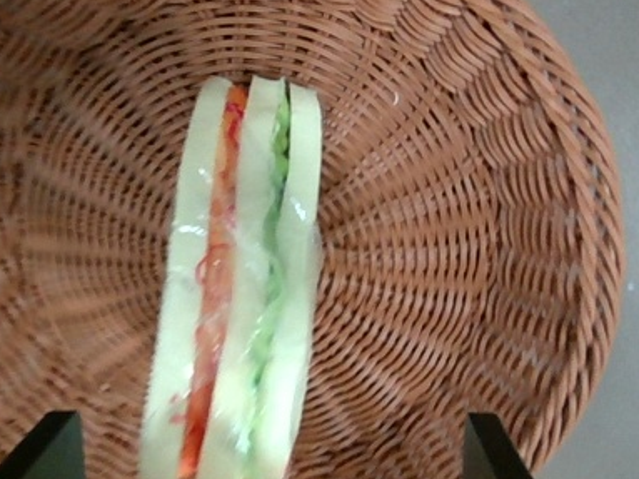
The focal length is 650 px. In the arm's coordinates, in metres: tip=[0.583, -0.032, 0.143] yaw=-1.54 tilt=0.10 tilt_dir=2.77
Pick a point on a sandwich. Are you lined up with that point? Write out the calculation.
Sandwich: at (236, 306)
Where the gripper would land: (301, 295)
Error right in the image ≈ -0.023 m
Error up in the image ≈ -0.001 m
Image right, in the arm's axes = (cos(yaw), sin(yaw)) = (cos(-1.54), sin(-1.54)) = (0.031, -1.000)
Image up, in the arm's axes = (-sin(yaw), cos(yaw)) = (1.000, 0.031)
Move = error right × image right + error up × image up = -0.023 × (0.031, -1.000) + (-0.001) × (1.000, 0.031) = (-0.002, 0.023) m
Goal = tip + move = (0.583, -0.032) + (-0.002, 0.023) = (0.581, -0.009) m
Distance to move = √((-0.002)² + 0.023²) = 0.023 m
Lined up (within 0.02 m)? 0.023 ≥ 0.02, so no
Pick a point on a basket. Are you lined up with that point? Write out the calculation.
Basket: at (489, 105)
Where the gripper would land: (301, 295)
Error right in the image ≈ 0.074 m
Error up in the image ≈ 0.068 m
Image right, in the arm's axes = (cos(yaw), sin(yaw)) = (cos(-1.54), sin(-1.54)) = (0.031, -1.000)
Image up, in the arm's axes = (-sin(yaw), cos(yaw)) = (1.000, 0.031)
Move = error right × image right + error up × image up = 0.074 × (0.031, -1.000) + 0.068 × (1.000, 0.031) = (0.070, -0.072) m
Goal = tip + move = (0.583, -0.032) + (0.070, -0.072) = (0.653, -0.104) m
Distance to move = √(0.070² + (-0.072)²) = 0.100 m
Lined up (within 0.02 m)? 0.100 ≥ 0.02, so no
